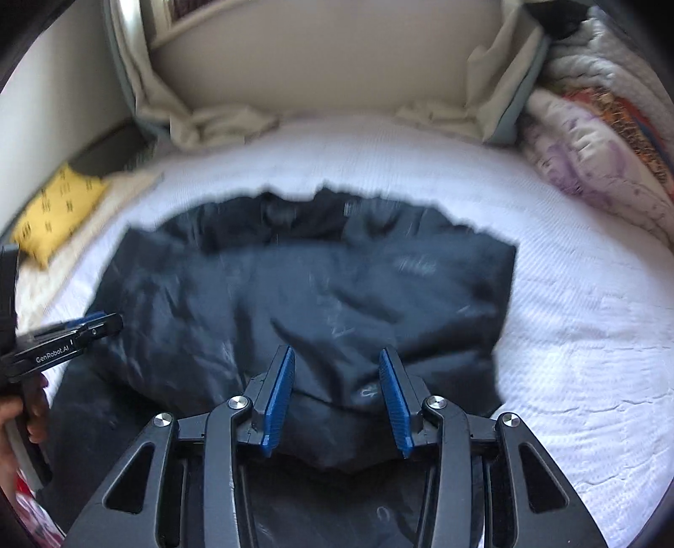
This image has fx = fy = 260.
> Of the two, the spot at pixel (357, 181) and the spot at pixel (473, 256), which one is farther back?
the spot at pixel (357, 181)
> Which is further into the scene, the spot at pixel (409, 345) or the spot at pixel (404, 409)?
the spot at pixel (409, 345)
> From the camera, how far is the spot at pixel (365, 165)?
438mm
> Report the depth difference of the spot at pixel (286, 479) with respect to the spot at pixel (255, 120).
-501mm
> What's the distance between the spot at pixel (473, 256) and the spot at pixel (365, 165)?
343mm
